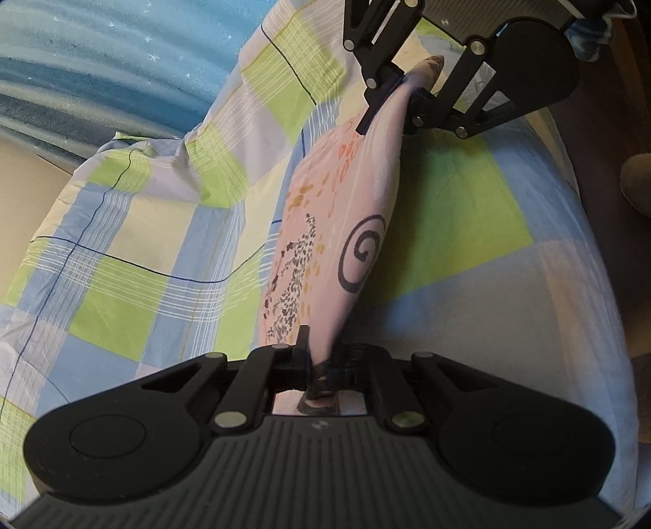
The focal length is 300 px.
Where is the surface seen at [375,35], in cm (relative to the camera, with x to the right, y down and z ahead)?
(3.3, -13.6, 14.5)

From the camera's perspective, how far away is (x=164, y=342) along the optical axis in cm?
45.5

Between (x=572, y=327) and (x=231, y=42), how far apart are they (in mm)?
774

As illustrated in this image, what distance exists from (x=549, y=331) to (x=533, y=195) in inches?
3.08

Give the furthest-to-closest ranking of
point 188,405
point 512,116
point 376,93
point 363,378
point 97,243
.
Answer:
point 97,243, point 376,93, point 512,116, point 363,378, point 188,405

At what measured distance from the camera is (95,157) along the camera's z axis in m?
0.588

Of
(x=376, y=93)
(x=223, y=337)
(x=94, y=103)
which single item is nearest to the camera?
(x=376, y=93)

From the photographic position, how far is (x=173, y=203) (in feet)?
1.949

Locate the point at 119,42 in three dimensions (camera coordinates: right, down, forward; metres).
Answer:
(-0.518, -0.556, 0.497)

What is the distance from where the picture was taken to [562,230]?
0.119 meters

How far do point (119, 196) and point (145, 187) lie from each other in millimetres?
67

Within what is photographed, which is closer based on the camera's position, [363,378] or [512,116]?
[363,378]

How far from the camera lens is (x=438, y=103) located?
0.149 meters

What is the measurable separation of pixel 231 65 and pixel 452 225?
686mm

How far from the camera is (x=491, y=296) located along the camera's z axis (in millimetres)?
135

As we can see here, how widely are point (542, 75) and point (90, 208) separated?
731mm

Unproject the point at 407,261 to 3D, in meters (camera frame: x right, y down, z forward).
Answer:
(0.054, 0.002, 0.186)

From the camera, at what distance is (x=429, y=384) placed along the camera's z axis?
0.259 feet

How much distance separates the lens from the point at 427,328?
0.156 metres

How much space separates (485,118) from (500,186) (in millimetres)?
42

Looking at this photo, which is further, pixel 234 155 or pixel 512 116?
pixel 234 155

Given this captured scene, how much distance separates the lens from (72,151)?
0.686m

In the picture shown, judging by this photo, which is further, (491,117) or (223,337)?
(223,337)
